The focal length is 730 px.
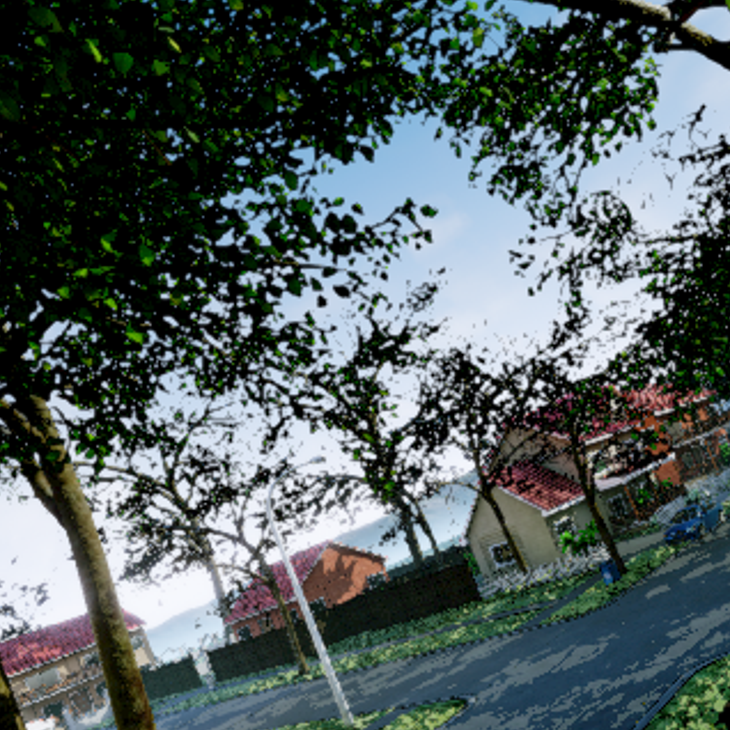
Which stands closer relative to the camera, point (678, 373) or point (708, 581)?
point (678, 373)

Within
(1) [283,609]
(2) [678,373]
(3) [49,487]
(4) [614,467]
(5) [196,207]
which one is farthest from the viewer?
(4) [614,467]

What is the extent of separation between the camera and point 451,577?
4029 cm

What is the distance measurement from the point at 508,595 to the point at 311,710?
12974 mm

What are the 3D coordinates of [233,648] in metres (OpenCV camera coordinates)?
(-9.31, 20.40, 51.15)

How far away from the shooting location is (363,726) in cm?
2177

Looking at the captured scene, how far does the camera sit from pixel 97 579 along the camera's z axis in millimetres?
23404

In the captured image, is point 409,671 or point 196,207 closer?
point 196,207

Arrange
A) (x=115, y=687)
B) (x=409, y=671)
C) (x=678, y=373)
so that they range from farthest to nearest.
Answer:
(x=409, y=671)
(x=115, y=687)
(x=678, y=373)

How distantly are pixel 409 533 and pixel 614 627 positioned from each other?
126ft

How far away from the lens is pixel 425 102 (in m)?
20.2

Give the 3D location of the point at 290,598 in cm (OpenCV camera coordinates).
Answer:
(-561, 1813, 5534)

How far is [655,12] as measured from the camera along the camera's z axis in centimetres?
905

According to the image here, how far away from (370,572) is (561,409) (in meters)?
34.3

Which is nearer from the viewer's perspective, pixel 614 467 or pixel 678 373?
pixel 678 373

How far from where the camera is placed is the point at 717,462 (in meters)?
56.3

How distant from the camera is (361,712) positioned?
79.9 ft

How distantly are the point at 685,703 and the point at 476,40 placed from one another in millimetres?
12703

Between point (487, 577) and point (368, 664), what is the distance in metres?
9.43

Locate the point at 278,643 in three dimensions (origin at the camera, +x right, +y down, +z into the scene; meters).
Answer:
(-5.61, 18.60, 47.16)

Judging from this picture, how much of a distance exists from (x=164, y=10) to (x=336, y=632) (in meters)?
45.9

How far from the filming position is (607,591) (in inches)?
1101

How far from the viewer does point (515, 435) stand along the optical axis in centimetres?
4710
